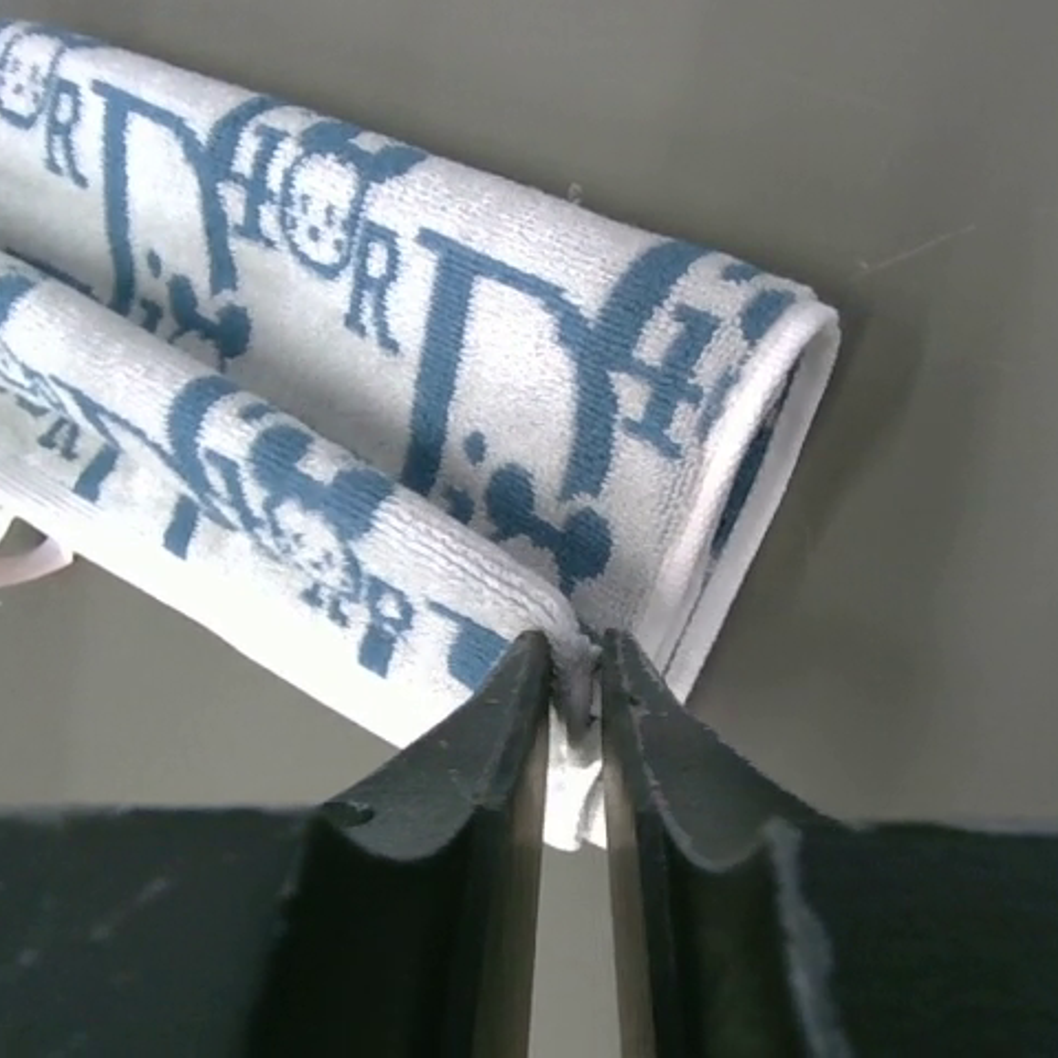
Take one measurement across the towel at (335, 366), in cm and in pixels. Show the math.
Actual span ≈ 12.6 cm
Opposite edges: (228, 639), (420, 150)
Apparent span = sqrt((420 - 228)^2 + (639 - 150)^2) = 525 px
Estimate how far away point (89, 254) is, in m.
0.230
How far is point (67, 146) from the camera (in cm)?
22.2
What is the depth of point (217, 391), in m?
0.185
